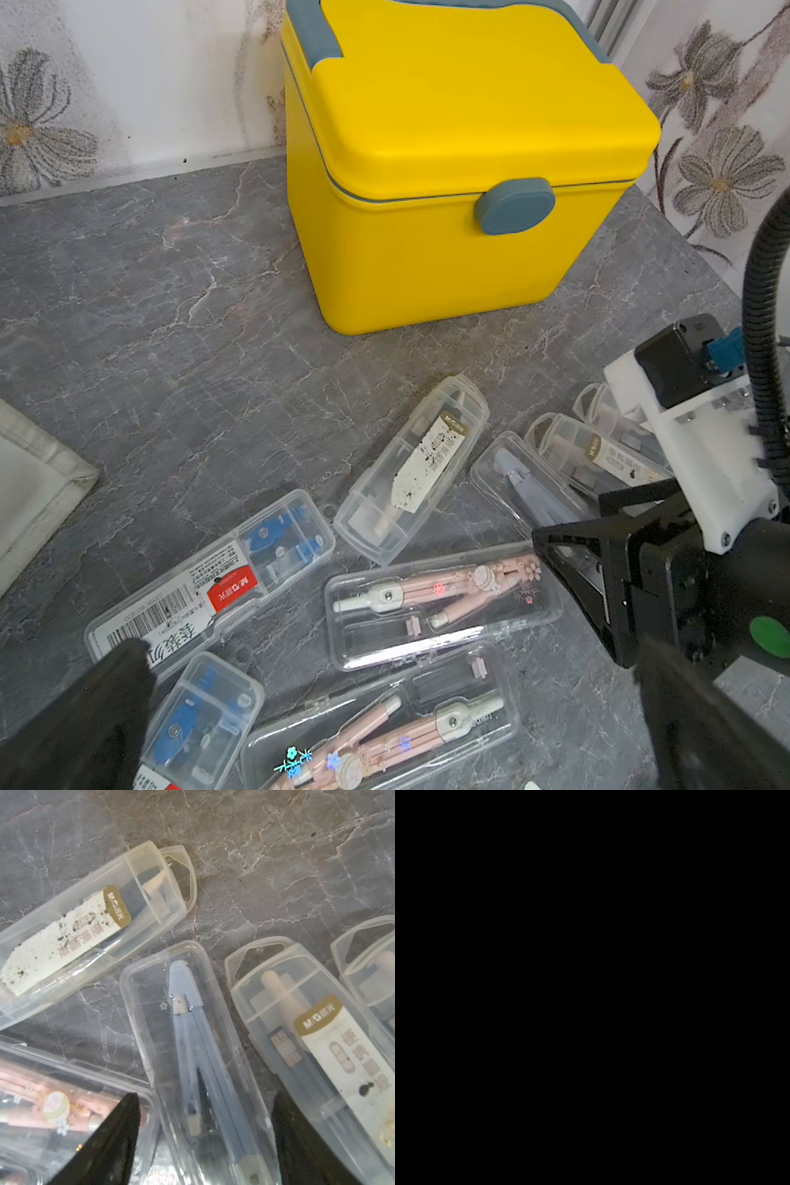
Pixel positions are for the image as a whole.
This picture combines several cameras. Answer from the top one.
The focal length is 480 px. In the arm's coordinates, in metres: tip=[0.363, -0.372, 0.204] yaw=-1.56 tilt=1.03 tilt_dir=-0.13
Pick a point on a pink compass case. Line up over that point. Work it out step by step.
Pink compass case: at (379, 739)
Going straight down, the gripper lands at: (314, 686)
Gap right in the image ≈ 0.034 m
Gap up in the image ≈ -0.021 m
Image right, in the arm's axes = (cos(yaw), sin(yaw)) = (cos(-1.56), sin(-1.56)) = (0.011, -1.000)
Image up, in the arm's axes = (-sin(yaw), cos(yaw)) = (1.000, 0.011)
Move = gap right * image right + gap up * image up = 0.034 * (0.011, -1.000) + (-0.021) * (1.000, 0.011) = (-0.021, -0.034) m
Goal = tip + move = (0.363, -0.372) + (-0.021, -0.034) = (0.342, -0.406) m
Distance to move = sqrt((-0.021)^2 + (-0.034)^2) = 0.040 m
Lined up already (within 0.02 m)? 0.040 >= 0.02, so no
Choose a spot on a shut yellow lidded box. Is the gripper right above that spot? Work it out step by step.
Shut yellow lidded box: at (454, 172)
Going straight down, the gripper lands at: (314, 686)
Gap right in the image ≈ 0.042 m
Gap up in the image ≈ 0.214 m
Image right, in the arm's axes = (cos(yaw), sin(yaw)) = (cos(-1.56), sin(-1.56)) = (0.011, -1.000)
Image up, in the arm's axes = (-sin(yaw), cos(yaw)) = (1.000, 0.011)
Move = gap right * image right + gap up * image up = 0.042 * (0.011, -1.000) + 0.214 * (1.000, 0.011) = (0.214, -0.040) m
Goal = tip + move = (0.363, -0.372) + (0.214, -0.040) = (0.577, -0.412) m
Distance to move = sqrt(0.214^2 + (-0.040)^2) = 0.218 m
Lined up (within 0.02 m)? 0.218 >= 0.02, so no
